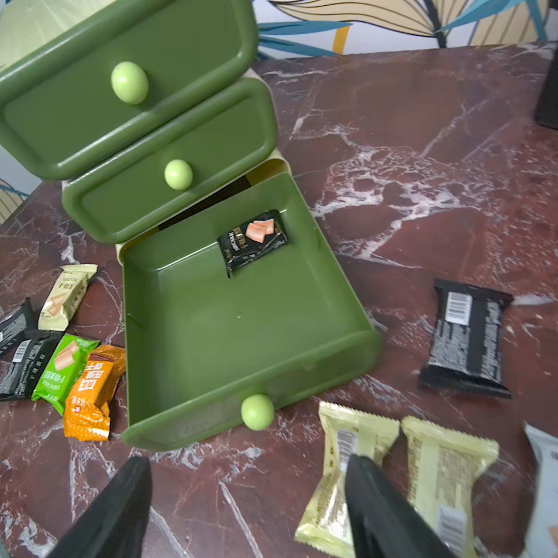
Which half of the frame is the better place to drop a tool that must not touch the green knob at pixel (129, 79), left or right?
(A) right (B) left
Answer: A
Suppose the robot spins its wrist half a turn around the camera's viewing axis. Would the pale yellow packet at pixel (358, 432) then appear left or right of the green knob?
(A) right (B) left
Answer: B
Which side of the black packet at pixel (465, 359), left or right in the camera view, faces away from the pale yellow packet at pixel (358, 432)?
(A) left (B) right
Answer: B
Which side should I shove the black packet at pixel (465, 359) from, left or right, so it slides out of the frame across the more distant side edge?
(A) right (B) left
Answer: A
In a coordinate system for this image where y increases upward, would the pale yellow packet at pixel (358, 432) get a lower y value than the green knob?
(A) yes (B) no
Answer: A
